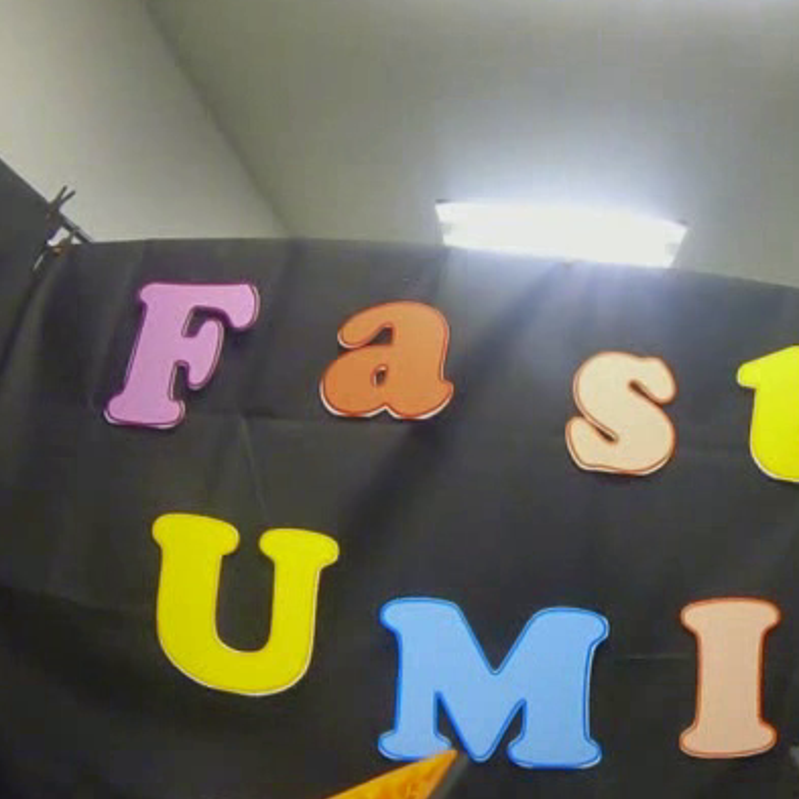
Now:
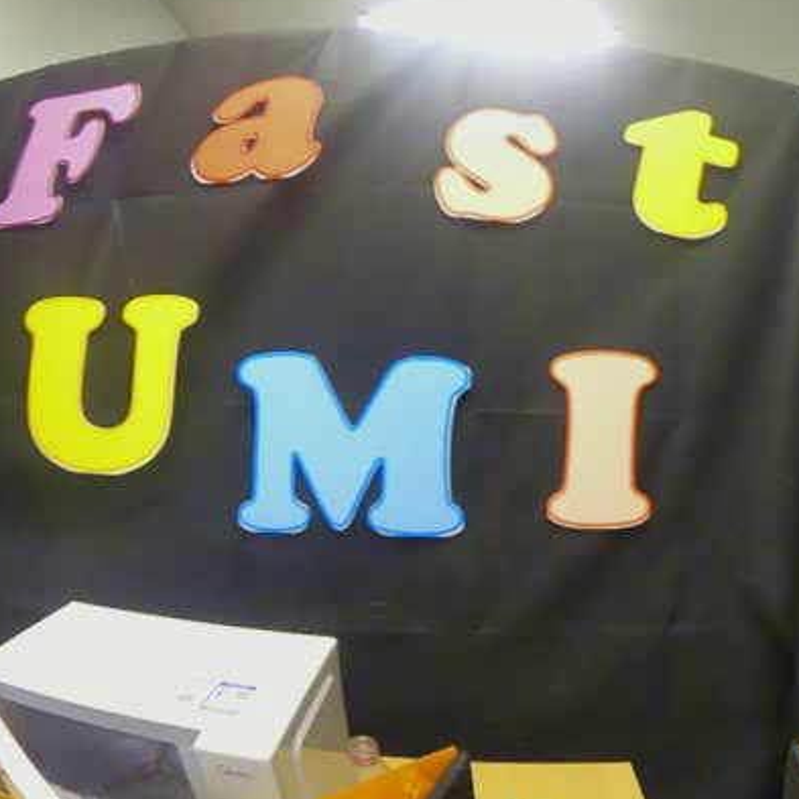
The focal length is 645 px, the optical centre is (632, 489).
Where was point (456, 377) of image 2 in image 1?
[594, 627]
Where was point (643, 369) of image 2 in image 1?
[767, 613]
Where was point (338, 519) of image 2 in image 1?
[479, 752]
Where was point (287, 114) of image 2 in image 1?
[415, 347]
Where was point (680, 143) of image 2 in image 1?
[787, 382]
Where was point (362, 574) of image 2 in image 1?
[503, 798]
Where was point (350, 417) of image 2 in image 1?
[492, 662]
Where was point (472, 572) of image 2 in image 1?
[608, 796]
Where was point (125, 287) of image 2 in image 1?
[259, 514]
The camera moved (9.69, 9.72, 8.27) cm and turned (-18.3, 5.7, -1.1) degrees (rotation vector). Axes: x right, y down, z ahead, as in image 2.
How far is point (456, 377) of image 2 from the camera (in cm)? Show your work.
Same point in image 1: (594, 627)
Lens distortion: too large to triangulate
Depth ≈ 86.4 cm
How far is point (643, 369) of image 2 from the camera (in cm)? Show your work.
Same point in image 1: (767, 613)
Lens distortion: too large to triangulate
Depth ≈ 91.8 cm
